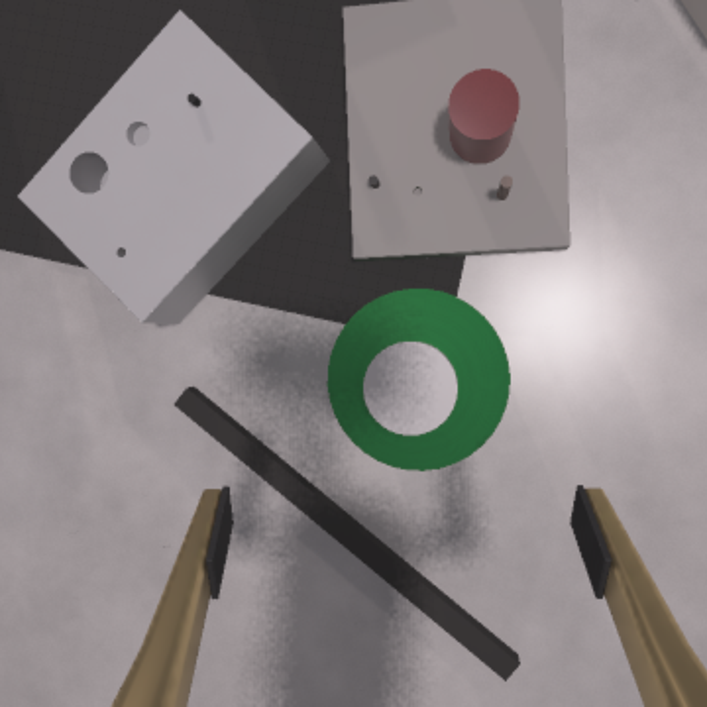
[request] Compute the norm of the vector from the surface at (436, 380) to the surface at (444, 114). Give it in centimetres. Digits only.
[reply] 17.7
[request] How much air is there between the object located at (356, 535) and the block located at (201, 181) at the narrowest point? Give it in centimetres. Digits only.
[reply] 3.4
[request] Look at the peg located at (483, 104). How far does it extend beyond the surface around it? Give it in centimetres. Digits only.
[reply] 4.7
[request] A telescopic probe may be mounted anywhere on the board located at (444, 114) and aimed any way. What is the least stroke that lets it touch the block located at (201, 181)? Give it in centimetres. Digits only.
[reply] 1.2
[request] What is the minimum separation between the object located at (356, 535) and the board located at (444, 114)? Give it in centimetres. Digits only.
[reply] 10.6
